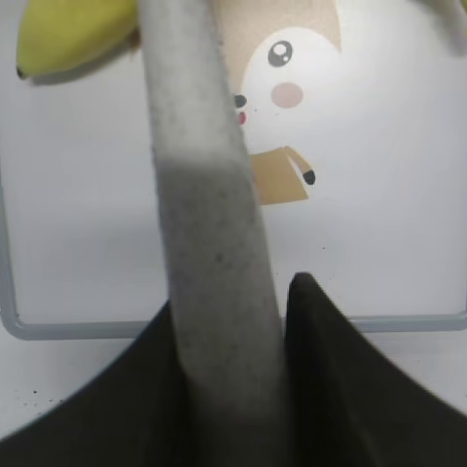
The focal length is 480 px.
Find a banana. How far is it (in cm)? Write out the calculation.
Location: (65, 34)
Opposite edges: (18, 39), (125, 39)
Size in the image = 125 - 18 = 107 px
Actual size ≈ 3.9 cm
Depth = focal length · actual size / size in the image = 480 · 3.9 / 107 = 17.5 cm
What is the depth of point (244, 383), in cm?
8.0
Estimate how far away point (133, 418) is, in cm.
6.5
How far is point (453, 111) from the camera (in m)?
0.20
